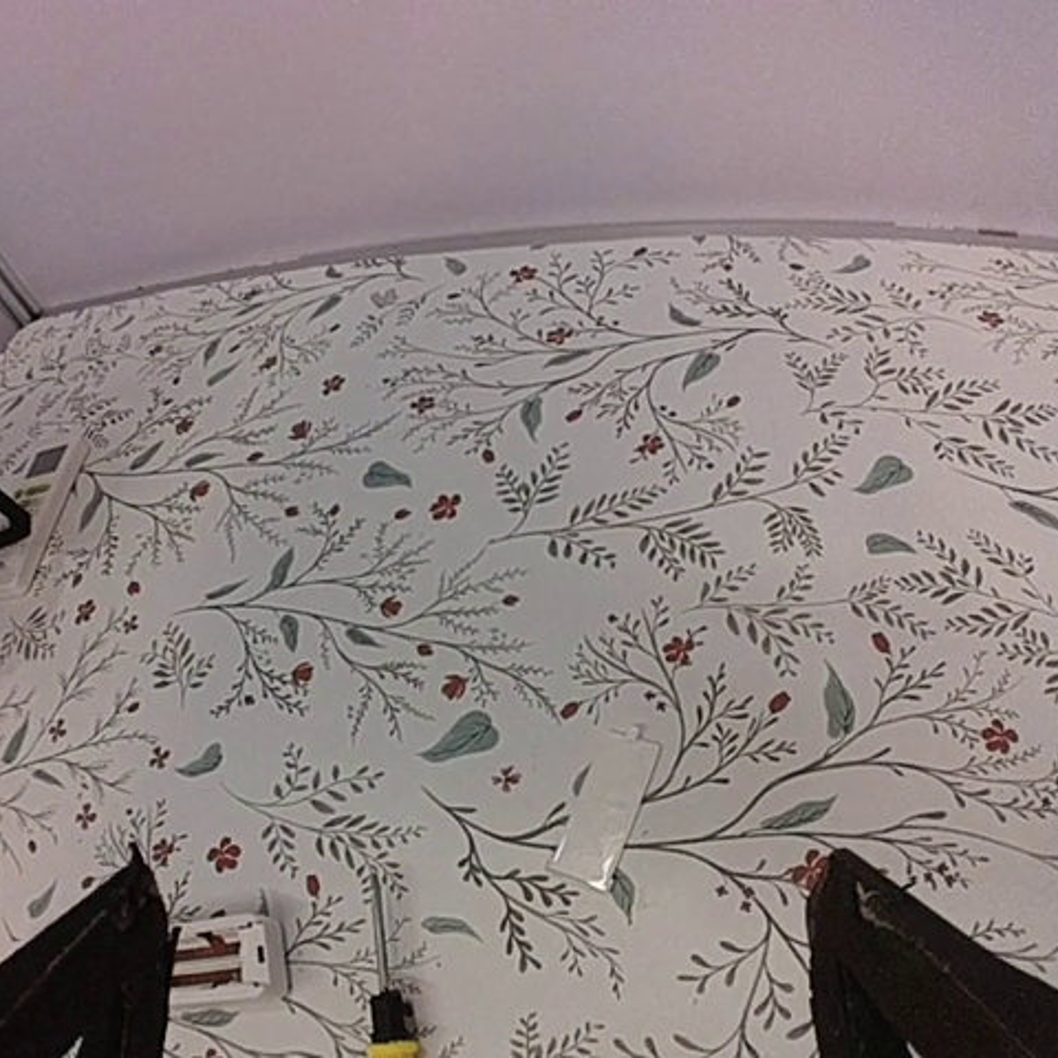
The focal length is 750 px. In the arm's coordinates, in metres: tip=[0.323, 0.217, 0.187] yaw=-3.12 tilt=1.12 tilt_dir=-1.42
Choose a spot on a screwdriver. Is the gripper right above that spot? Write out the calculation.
Screwdriver: pixel (393, 1030)
Spot straight below the gripper: (631, 974)
Error right in the image ≈ -0.084 m
Error up in the image ≈ -0.017 m
Image right, in the arm's axes = (cos(yaw), sin(yaw)) = (cos(-3.12), sin(-3.12)) = (-1.000, -0.022)
Image up, in the arm's axes = (-sin(yaw), cos(yaw)) = (0.022, -1.000)
Move = error right × image right + error up × image up = -0.084 × (-1.000, -0.022) + (-0.017) × (0.022, -1.000) = (0.084, 0.019) m
Goal = tip + move = (0.323, 0.217) + (0.084, 0.019) = (0.407, 0.236) m
Distance to move = √(0.084² + 0.019²) = 0.086 m
Lined up (within 0.02 m)? 0.086 ≥ 0.02, so no
